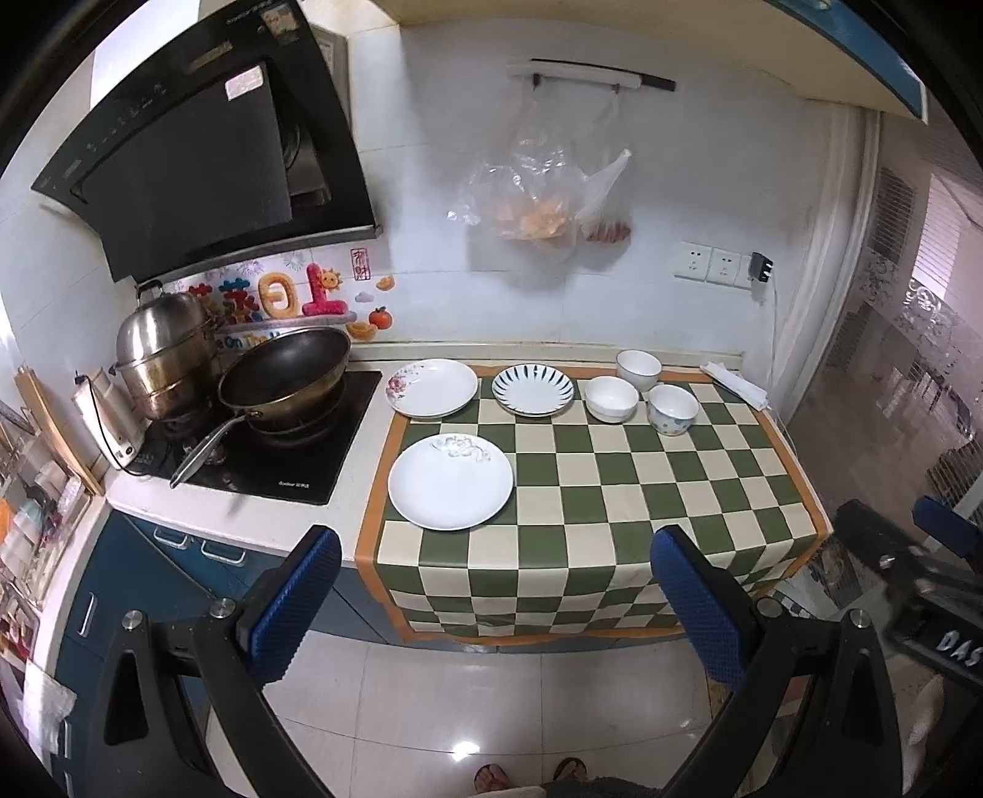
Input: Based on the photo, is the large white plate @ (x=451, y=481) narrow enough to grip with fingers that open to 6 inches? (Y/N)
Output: N
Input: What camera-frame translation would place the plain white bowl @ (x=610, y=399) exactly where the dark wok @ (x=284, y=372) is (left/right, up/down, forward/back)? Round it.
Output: Left 29 inches; up 3 inches; forward 1 inch
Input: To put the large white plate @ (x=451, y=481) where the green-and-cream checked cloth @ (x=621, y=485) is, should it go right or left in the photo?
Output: Right
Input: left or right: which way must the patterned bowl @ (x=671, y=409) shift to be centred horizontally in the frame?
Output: Left
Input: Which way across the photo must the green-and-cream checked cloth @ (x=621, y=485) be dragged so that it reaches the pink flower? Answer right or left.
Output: Left
